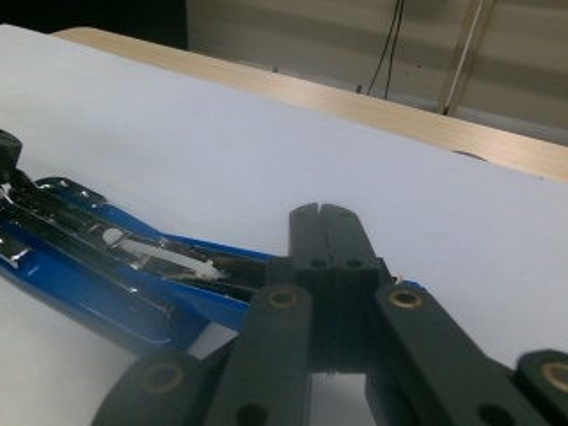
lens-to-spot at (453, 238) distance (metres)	0.210
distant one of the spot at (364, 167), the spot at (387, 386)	spot at (364, 167)
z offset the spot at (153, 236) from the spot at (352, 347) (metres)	0.083
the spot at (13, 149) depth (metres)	0.180
